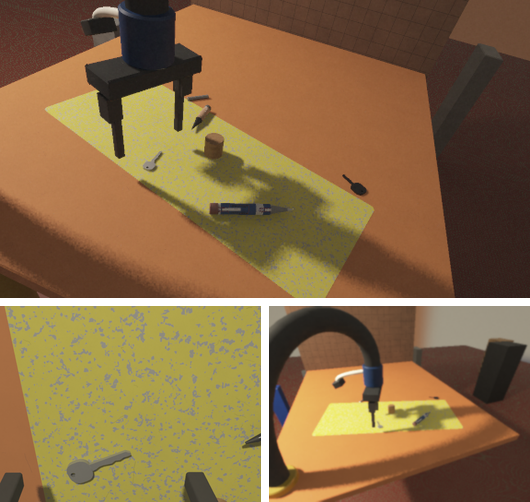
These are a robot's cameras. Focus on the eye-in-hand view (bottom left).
- Determine whether the key is within 1.8 cm of the end-effector fingertips. (yes/no)
- No
